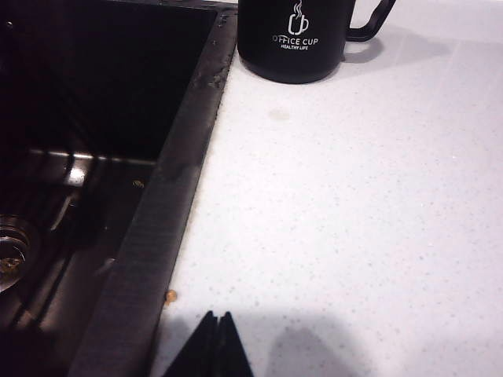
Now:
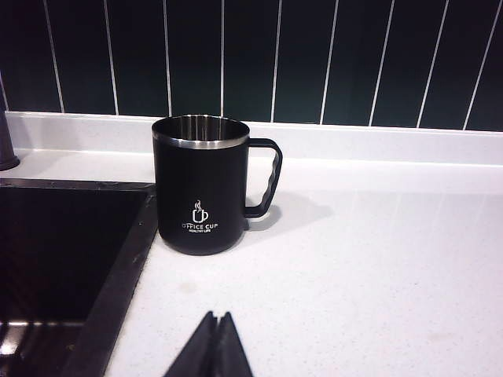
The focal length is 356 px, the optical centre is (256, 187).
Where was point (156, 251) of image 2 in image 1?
[236, 75]
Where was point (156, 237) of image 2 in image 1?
[233, 60]
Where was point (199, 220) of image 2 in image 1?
[296, 31]
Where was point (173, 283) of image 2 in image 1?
[261, 109]
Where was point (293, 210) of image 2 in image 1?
[398, 45]
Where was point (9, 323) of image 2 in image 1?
[74, 155]
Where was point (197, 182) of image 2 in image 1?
out of view
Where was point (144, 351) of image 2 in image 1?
[237, 173]
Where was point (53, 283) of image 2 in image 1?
[116, 117]
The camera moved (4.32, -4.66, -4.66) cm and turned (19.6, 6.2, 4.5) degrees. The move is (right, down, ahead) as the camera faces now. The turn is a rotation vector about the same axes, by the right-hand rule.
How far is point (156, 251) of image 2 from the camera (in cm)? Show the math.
Same point in image 1: (236, 75)
Lens distortion: small
Without the rotation = (236, 75) rotated by (-19.6, -6.2, -4.5) degrees = (195, 203)
Disparity in y = 203 - 251 = -48 px
Pixels from centre = 203 - 187 = 16 px
Depth = (focal length * move down - pixels from centre * move ahead) / disparity = (356 * (-4.66) - 16 * (-4.66)) / (-48) = (-1658.96 - (-74.56)) / (-48) = -1584.4 / (-48) = 33.0 cm
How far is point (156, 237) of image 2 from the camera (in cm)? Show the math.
Same point in image 1: (233, 60)
Lens distortion: small
Without the rotation = (233, 60) rotated by (-19.6, -6.2, -4.5) degrees = (191, 190)
Disparity in y = 190 - 237 = -47 px
Pixels from centre = 190 - 187 = 3 px
Depth = (focal length * move down - pixels from centre * move ahead) / disparity = (356 * (-4.66) - 3 * (-4.66)) / (-47) = (-1658.96 - (-13.98)) / (-47) = -1644.98 / (-47) = 35.0 cm
